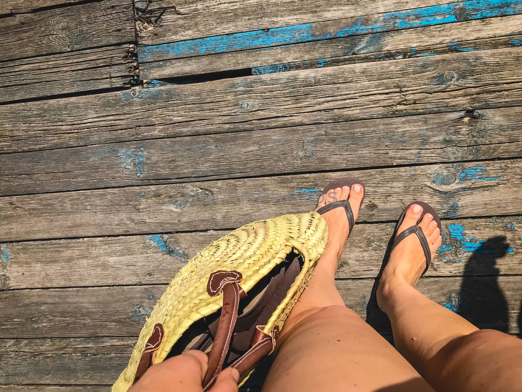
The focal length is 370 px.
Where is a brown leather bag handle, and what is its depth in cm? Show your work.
Pixel: (225, 318)
Edge pixels: (205, 384), (230, 270)
Apparent span = √((230 - 205)² + (384 - 270)²) = 117 px
Actual span ≈ 15.3 cm
Depth = focal length × actual span / apparent span = 370 × 15.3 / 117 = 48.4 cm
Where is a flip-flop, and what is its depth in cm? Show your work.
Pixel: (417, 230)
Edge pixels: (419, 201), (421, 275)
Apparent span = √((421 - 419)² + (275 - 201)²) = 74 px
Actual span ≈ 14.2 cm
Depth = focal length × actual span / apparent span = 370 × 14.2 / 74 = 71.0 cm
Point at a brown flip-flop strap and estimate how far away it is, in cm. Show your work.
Pixel: (421, 240)
Edge pixels: (404, 230), (430, 261)
Apparent span = √((430 - 404)² + (261 - 230)²) = 40 px
Actual span ≈ 7.6 cm
Depth = focal length × actual span / apparent span = 370 × 7.6 / 40 = 70.3 cm
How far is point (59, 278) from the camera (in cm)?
81.3
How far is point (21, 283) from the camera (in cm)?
82.8
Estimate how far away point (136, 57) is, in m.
0.790
